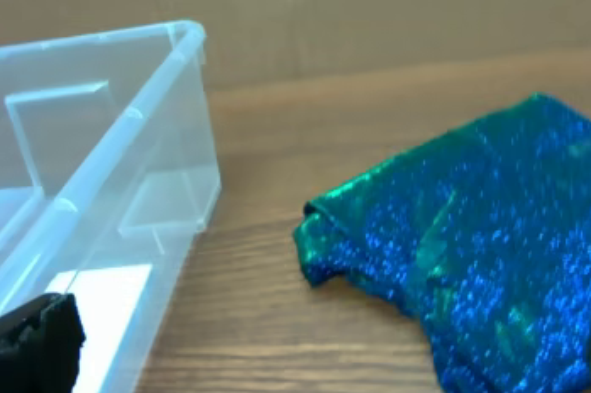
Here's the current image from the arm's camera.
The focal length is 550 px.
The gap between the jaw tips and the blue cloth located at [529, 219] is about 9.7 inches.
